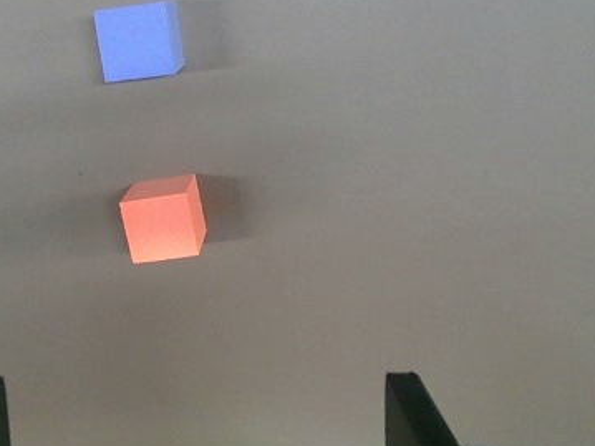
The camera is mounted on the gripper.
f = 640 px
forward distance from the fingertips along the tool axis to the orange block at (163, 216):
40.5 cm.
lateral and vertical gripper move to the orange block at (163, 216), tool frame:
Left: 5.3 cm / down: 4.5 cm.
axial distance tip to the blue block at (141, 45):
38.1 cm.
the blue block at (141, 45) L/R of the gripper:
Left.
